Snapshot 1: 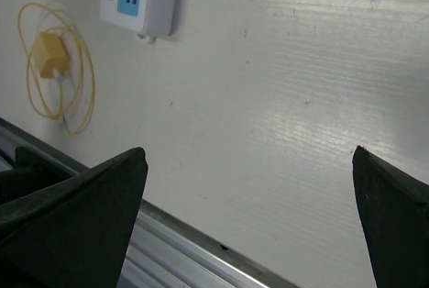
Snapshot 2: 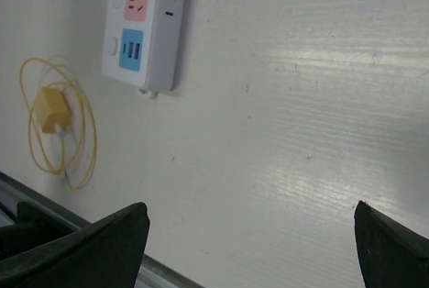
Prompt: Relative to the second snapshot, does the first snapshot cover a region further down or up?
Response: down

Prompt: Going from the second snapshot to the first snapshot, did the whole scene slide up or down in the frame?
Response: up

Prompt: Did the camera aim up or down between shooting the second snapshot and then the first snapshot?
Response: down

